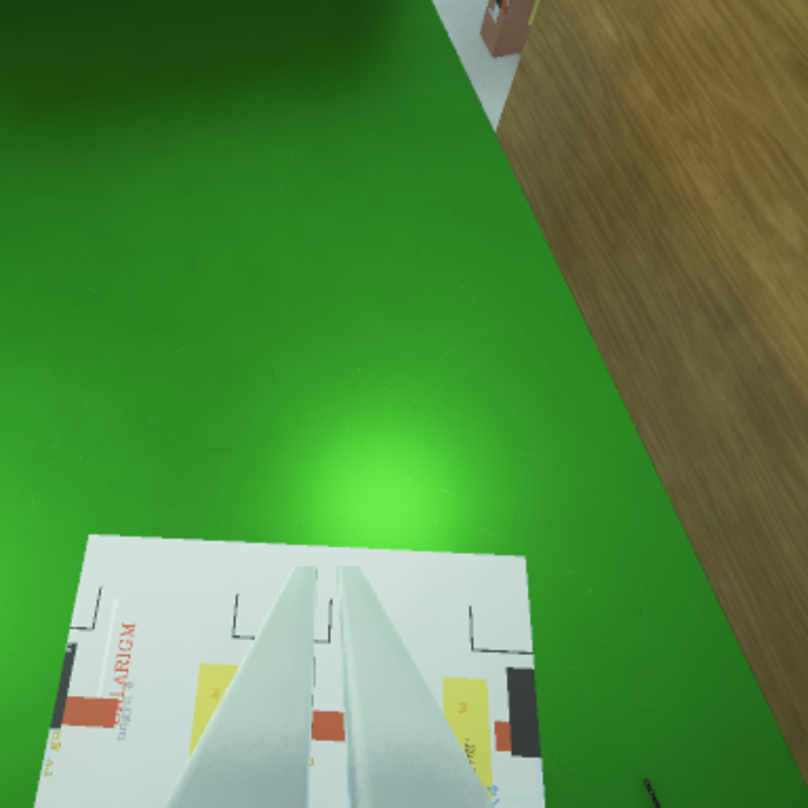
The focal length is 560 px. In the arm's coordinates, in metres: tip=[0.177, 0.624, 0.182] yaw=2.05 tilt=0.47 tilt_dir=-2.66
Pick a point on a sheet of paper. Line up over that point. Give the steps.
Sheet of paper: at (205, 617)
Spot straight below the gripper: (327, 605)
Gap right in the image ≈ -0.079 m
Gap up in the image ≈ -0.007 m
Image right, in the arm's axes = (cos(yaw), sin(yaw)) = (cos(2.05), sin(2.05)) = (-0.461, 0.887)
Image up, in the arm's axes = (-sin(yaw), cos(yaw)) = (-0.887, -0.461)
Move = gap right × image right + gap up × image up = -0.079 × (-0.461, 0.887) + (-0.007) × (-0.887, -0.461) = (0.043, -0.067) m
Goal = tip + move = (0.177, 0.624) + (0.043, -0.067) = (0.220, 0.557) m
Distance to move = √(0.043² + (-0.067)²) = 0.080 m
Already lined up (within 0.02 m)? 0.080 ≥ 0.02, so no
